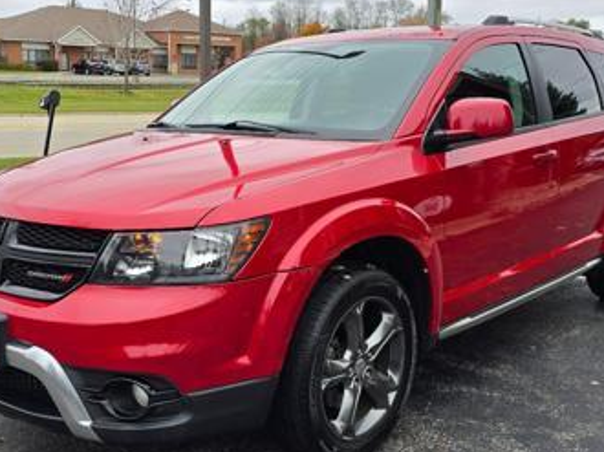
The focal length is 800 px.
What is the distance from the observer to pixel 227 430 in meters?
2.78

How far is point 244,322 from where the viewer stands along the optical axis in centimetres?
271

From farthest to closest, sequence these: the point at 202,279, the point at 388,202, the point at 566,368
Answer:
the point at 566,368 → the point at 388,202 → the point at 202,279

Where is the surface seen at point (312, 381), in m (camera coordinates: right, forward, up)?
(0.04, 2.93, -0.57)

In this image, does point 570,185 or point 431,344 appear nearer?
point 431,344

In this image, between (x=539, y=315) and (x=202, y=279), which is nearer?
(x=202, y=279)

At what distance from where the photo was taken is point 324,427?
3044 mm

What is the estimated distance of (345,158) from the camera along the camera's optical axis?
10.5ft

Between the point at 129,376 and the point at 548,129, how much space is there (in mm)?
2822

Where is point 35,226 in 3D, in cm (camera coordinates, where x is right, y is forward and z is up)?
(-96, 284, 0)

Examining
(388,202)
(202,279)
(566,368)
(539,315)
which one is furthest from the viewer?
(539,315)

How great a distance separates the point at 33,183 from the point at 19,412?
863 millimetres

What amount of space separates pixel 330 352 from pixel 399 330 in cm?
38

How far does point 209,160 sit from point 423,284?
1.10 metres

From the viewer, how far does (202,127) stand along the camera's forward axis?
3968 millimetres

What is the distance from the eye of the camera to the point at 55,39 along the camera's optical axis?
74.3 metres

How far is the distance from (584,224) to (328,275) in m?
2.39

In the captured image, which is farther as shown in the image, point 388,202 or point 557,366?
point 557,366

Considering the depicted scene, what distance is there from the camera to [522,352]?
4.67m

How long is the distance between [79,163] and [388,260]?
137 centimetres

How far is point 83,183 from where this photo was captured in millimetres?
2970

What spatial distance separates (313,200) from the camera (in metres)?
2.94

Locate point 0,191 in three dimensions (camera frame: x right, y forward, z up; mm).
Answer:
(-1186, 3104, 137)
